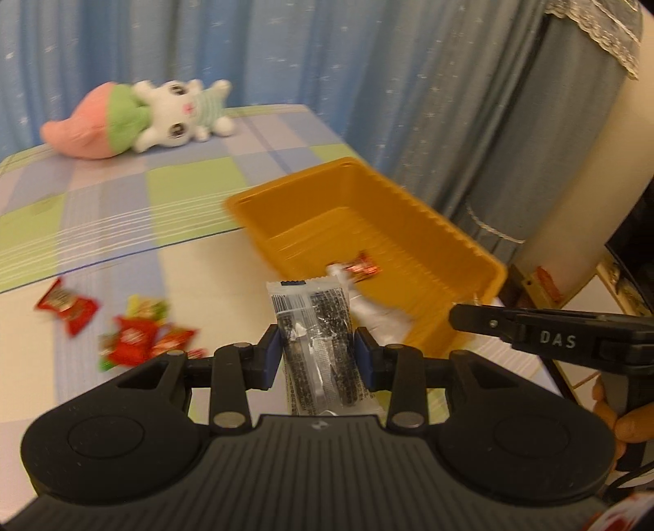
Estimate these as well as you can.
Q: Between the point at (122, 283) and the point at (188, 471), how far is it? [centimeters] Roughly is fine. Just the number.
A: 31
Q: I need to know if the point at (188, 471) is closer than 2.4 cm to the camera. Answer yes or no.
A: No.
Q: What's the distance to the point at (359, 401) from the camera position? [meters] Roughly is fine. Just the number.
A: 0.14
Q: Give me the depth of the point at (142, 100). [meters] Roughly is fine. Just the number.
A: 0.40
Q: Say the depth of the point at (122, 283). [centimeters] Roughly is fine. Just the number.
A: 29
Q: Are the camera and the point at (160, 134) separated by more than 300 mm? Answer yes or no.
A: Yes.
